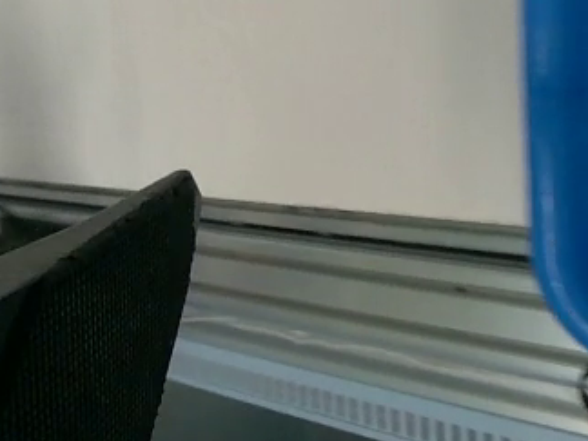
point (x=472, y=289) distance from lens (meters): 0.422
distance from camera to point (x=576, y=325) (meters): 0.245
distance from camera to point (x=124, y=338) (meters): 0.123
